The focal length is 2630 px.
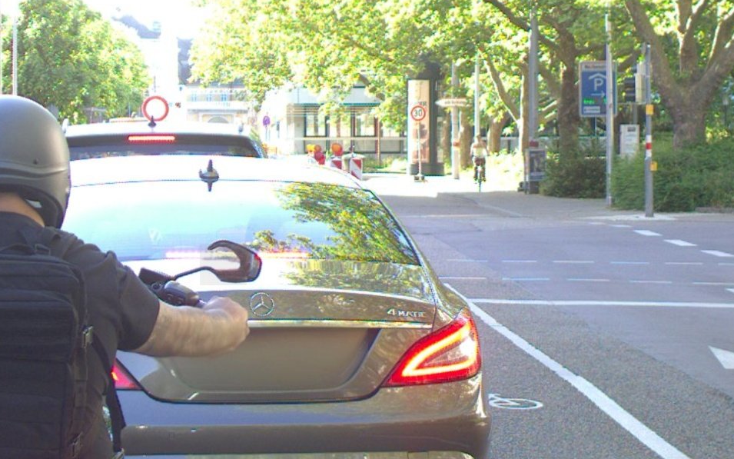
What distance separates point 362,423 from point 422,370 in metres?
0.29

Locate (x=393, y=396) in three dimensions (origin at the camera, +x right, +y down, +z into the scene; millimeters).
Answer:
(89, 542, 8659)

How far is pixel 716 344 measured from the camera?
796 inches

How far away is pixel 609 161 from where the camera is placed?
71.7 m

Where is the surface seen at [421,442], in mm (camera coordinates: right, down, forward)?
(178, 692, 8644)

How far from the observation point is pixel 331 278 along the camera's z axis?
9.04 m

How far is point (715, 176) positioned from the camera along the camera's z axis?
5532 cm

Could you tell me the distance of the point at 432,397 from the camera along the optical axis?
877 cm

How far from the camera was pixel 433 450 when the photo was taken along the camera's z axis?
8.68 m

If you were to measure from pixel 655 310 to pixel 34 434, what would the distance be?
19.4 m

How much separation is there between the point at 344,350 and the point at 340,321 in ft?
0.32

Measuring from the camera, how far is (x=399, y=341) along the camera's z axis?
8.81m

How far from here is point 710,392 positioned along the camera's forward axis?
16.2m

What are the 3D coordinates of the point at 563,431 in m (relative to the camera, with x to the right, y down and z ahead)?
(1.02, 1.05, 13.80)

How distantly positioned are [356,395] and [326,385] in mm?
135

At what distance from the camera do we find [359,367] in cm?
863
